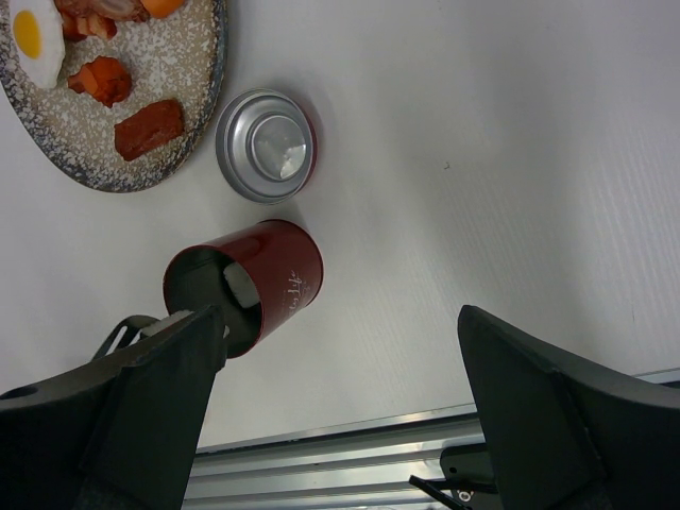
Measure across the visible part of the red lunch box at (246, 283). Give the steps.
True span ≈ 7.6 cm
Edges: (213, 240), (279, 325)
Span in pixels = sqrt((279 - 213)^2 + (325 - 240)^2) = 108 px
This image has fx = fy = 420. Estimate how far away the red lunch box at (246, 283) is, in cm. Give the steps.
Depth = focal length * true span / span in pixels = 420 * 7.6 / 108 = 29.6 cm
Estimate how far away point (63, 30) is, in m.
0.360
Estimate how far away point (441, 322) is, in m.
0.335
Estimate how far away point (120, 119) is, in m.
0.388
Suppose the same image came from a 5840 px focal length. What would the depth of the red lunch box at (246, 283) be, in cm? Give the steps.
Depth = focal length * true span / span in pixels = 5840 * 7.6 / 108 = 411.0 cm
